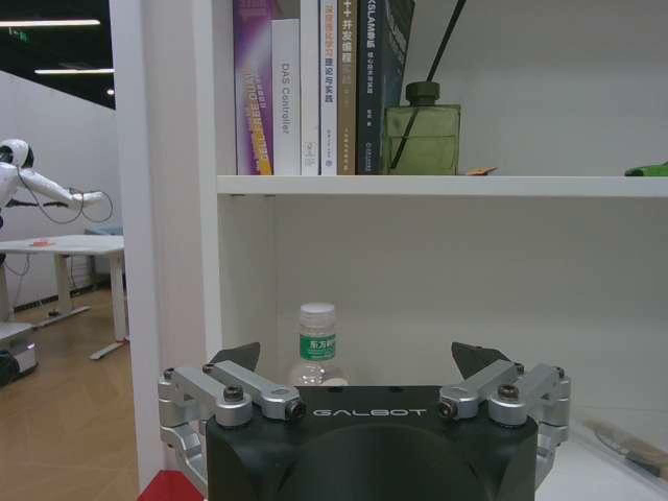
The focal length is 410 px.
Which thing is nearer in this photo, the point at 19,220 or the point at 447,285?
the point at 447,285

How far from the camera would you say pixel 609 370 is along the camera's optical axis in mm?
637

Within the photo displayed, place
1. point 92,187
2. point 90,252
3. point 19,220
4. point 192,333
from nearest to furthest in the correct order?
point 192,333
point 90,252
point 19,220
point 92,187

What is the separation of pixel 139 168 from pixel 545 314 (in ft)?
2.264

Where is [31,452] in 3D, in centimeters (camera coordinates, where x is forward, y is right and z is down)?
(174.5, -129.9, 84.0)

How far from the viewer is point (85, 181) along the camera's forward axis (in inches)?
169.08

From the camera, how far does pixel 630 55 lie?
574 mm

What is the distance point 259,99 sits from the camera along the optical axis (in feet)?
1.495

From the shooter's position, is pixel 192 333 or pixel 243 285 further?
pixel 192 333

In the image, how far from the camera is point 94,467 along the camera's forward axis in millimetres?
1641

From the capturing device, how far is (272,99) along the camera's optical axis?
454 mm

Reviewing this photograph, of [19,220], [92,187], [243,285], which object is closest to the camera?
[243,285]

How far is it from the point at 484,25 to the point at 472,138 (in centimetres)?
15.9

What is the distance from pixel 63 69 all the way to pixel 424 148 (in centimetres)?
571.9

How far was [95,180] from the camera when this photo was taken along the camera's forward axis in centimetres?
442.8

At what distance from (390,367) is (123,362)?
2.515 meters

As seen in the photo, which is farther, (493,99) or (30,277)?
(30,277)

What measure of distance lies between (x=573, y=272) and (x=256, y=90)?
52.6 cm

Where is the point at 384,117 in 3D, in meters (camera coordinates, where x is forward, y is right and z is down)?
(0.467, 0.056, -0.158)

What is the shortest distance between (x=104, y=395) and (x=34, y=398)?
14.22 inches

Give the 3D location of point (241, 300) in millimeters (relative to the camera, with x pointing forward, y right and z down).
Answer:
(499, -114, 53)

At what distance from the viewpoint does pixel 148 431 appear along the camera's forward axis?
2.400ft

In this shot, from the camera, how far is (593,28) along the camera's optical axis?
574 millimetres
